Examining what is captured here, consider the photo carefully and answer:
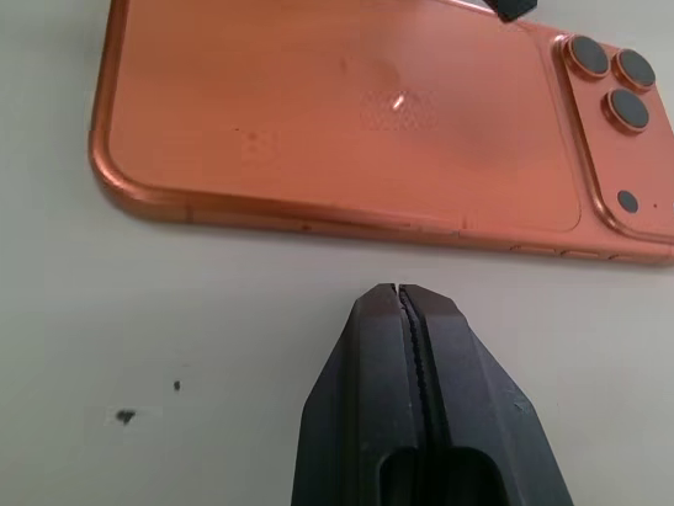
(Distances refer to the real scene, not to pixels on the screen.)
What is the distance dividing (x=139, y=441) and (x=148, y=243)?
37 millimetres

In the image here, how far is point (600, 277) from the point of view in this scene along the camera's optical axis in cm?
12.8

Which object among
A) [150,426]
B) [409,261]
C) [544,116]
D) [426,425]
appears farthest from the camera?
[544,116]

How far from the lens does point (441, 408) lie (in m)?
0.06

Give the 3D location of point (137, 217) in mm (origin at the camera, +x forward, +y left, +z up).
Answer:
(97, 39, 7)

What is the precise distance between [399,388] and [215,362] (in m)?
0.04

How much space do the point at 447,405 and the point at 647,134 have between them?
0.434ft

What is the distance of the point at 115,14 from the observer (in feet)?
0.33

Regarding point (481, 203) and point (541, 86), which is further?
point (541, 86)

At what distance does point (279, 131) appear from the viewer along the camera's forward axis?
104mm

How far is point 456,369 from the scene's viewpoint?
0.07 meters

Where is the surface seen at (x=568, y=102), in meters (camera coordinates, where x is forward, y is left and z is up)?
(0.145, -0.070, 0.045)

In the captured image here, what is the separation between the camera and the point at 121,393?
86 millimetres

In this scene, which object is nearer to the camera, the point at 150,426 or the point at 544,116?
the point at 150,426

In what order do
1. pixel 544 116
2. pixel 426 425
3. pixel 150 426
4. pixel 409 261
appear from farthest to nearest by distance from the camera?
pixel 544 116 → pixel 409 261 → pixel 150 426 → pixel 426 425

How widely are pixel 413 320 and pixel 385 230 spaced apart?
0.03 meters

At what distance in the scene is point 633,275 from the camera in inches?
5.25

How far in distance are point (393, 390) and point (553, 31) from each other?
0.14m

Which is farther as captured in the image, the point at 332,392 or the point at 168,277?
the point at 168,277

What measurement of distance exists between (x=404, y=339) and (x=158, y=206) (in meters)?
0.05

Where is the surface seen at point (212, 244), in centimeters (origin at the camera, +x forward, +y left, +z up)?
(10.0, 2.5, 0.2)

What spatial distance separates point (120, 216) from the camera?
0.10 meters

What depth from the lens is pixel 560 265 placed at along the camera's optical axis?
4.82 inches
